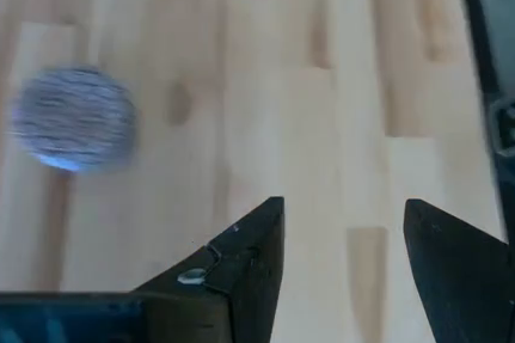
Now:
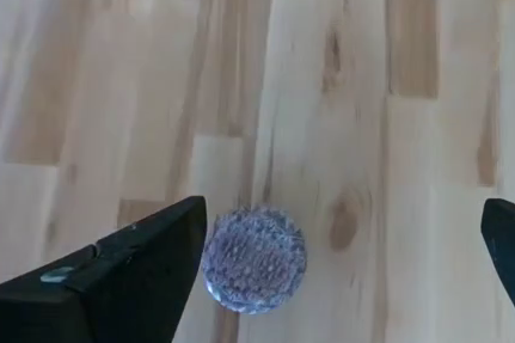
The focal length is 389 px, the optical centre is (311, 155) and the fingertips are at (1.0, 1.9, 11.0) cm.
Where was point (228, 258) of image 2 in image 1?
[40, 108]
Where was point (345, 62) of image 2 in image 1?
out of view
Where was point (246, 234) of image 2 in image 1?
[63, 87]
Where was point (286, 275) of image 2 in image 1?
[107, 124]
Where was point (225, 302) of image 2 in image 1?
[38, 150]
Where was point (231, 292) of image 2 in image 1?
[45, 141]
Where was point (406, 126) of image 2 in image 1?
[243, 17]
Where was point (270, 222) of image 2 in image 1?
[89, 76]
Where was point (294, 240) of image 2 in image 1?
[117, 93]
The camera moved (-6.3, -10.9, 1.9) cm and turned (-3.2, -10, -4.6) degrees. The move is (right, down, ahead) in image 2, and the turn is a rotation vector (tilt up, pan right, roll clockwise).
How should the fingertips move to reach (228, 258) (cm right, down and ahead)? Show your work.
In image 1: (40, 108)
Lens distortion: small
Corrected for the turn = (40, 108) rotated by (3.2, 10, 4.6) degrees = (134, 74)
Parallax in y = 74 - 258 = -184 px
Pixels from centre = 74 - 155 = -81 px
Depth = (focal length * move down - pixels from centre * move ahead) / parallax = (389 * (-10.9) - (-81) * 1.9) / (-184) = (-4240.1 - (-153.9)) / (-184) = -4086.2 / (-184) = 22.2 cm
Right of the camera = (x - centre x) * depth / focal length = (228 - 311) * 22.2 / 389 = -4.7 cm
Down from the camera = (y - centre y) * depth / focal length = (258 - 155) * 22.2 / 389 = 5.9 cm
Offset = (right, down, depth) - fingertips = (-4.7, 5.9, 22.2) - (1.0, 1.9, 11.0) = (-5.7, 4.0, 11.2) cm
Between the fingers? no
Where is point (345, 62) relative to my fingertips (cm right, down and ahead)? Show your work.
In image 1: out of view, so can't triangulate
Estimated depth ≈ 29.9 cm
Right of the camera = (x - centre x) * depth / focal length = (345 - 311) * 29.9 / 389 = 2.6 cm
Down from the camera = (y - centre y) * depth / focal length = (62 - 155) * 29.9 / 389 = -7.1 cm
Offset = (right, down, depth) - fingertips = (2.6, -7.1, 29.9) - (1.0, 1.9, 11.0) = (1.6, -9.0, 18.9) cm
Between the fingers? no
